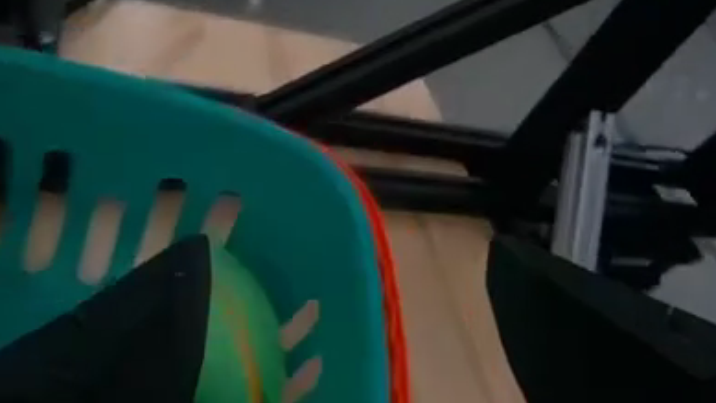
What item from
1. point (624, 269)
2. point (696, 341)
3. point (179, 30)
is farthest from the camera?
point (624, 269)

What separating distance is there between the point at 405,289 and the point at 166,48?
0.237 metres

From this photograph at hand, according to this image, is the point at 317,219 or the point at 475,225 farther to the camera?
the point at 475,225

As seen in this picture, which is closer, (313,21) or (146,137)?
(146,137)

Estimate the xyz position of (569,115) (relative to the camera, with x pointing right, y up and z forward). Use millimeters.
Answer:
(129, 54, 378)

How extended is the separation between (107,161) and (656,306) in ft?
0.730

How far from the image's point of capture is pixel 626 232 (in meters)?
0.496

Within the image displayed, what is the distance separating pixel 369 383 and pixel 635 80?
0.258 metres

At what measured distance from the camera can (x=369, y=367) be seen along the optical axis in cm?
19.7

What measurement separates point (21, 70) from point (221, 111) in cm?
7.8

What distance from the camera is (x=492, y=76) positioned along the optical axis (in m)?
2.547

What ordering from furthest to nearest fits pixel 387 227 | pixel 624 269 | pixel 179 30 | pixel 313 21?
pixel 313 21 → pixel 624 269 → pixel 179 30 → pixel 387 227

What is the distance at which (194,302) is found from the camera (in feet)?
0.297

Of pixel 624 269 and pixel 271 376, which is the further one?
pixel 624 269

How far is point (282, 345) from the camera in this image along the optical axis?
251mm

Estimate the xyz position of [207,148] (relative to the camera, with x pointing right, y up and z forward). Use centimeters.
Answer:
(-6.4, 2.2, 24.6)

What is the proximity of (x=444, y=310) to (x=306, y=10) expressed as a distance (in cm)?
207.1

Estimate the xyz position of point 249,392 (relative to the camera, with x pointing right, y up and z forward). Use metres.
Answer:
(-0.042, -0.073, 0.230)

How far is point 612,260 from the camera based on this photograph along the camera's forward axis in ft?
1.606

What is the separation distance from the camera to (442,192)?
41.7 cm

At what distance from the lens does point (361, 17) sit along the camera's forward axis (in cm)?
240.9

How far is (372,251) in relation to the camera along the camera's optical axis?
223 mm

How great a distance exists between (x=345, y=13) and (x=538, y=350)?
2.412 meters
